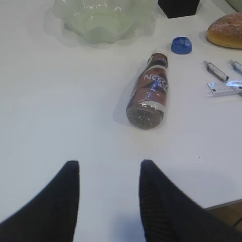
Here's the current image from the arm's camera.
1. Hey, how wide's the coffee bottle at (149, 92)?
about 2.0 inches
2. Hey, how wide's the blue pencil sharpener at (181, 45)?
about 1.6 inches
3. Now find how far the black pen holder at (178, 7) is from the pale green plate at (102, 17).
about 7.1 inches
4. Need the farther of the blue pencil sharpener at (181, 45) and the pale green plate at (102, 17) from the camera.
the pale green plate
